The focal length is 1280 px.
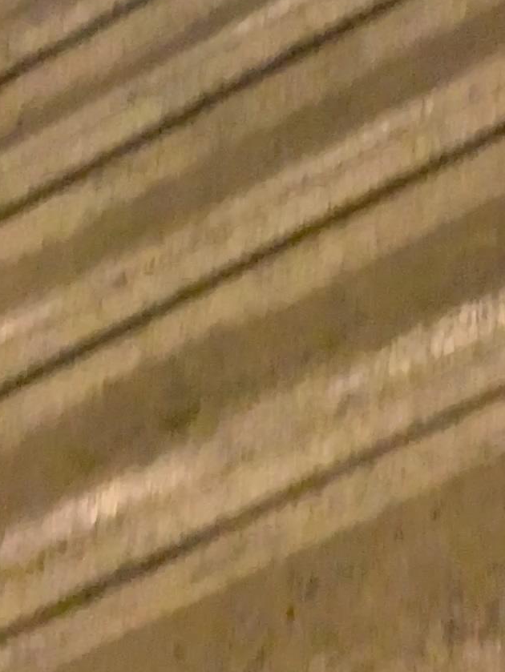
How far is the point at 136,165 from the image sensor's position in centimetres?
196

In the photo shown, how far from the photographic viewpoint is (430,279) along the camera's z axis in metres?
1.53

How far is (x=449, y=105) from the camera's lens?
66.3 inches

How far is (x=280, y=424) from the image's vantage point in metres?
1.45

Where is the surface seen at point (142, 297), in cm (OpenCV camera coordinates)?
(-15, -5, 175)

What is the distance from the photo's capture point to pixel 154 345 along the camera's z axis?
174 centimetres

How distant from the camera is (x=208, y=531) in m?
1.55

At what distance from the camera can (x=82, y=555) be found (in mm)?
1540

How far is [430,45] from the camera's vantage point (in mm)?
1751

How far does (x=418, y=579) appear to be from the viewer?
1.29m
